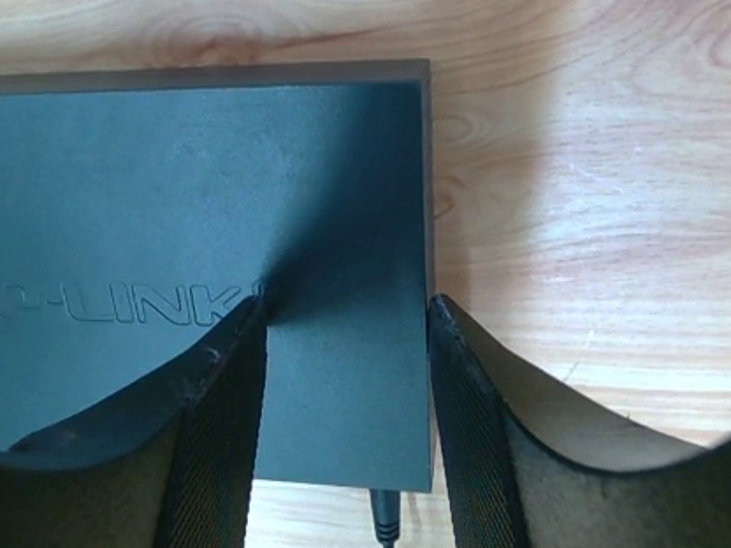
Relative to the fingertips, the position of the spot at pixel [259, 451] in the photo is lower.
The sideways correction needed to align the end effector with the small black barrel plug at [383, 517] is 0.9 cm right.
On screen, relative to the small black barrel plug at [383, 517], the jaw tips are higher.
